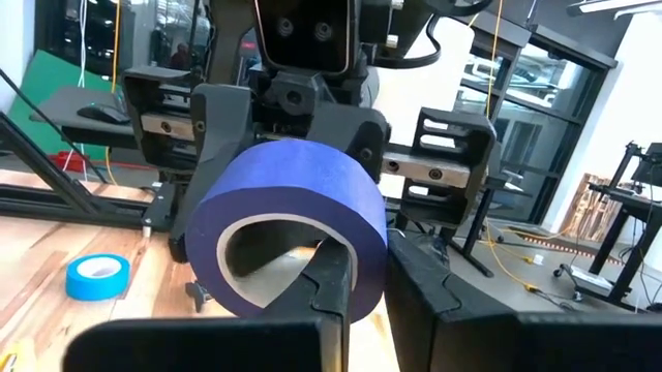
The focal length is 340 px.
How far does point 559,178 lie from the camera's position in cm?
485.8

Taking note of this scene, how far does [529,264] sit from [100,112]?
13.856 feet

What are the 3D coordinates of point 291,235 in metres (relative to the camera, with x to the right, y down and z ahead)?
(-0.017, 0.018, 0.128)

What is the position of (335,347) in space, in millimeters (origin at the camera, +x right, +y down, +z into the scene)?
(0, 25, 51)

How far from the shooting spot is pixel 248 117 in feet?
0.496

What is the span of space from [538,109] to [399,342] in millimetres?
5237

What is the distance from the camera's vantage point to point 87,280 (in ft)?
1.229

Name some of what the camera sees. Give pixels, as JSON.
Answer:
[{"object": "roll", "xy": [295, 222]}]

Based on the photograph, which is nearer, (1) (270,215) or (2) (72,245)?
(1) (270,215)

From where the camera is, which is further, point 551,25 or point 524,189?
point 524,189

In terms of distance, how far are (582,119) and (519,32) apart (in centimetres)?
175.3

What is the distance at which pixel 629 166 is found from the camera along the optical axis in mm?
3103

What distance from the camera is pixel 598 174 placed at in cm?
457.2

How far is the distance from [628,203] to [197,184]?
3.926 meters

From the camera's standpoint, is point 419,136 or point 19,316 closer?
point 419,136

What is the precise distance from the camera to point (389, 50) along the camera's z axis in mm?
213

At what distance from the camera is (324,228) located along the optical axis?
0.311 feet

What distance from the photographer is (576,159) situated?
4.728 m
